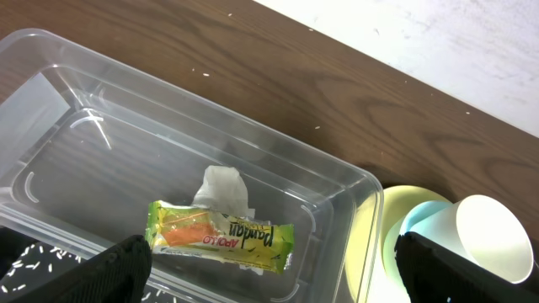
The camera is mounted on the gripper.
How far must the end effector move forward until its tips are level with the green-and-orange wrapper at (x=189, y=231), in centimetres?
12 centimetres.
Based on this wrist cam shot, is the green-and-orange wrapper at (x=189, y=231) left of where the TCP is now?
Yes.
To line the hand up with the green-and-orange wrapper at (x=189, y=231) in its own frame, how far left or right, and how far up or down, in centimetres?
7 centimetres to the left; 10 centimetres down.
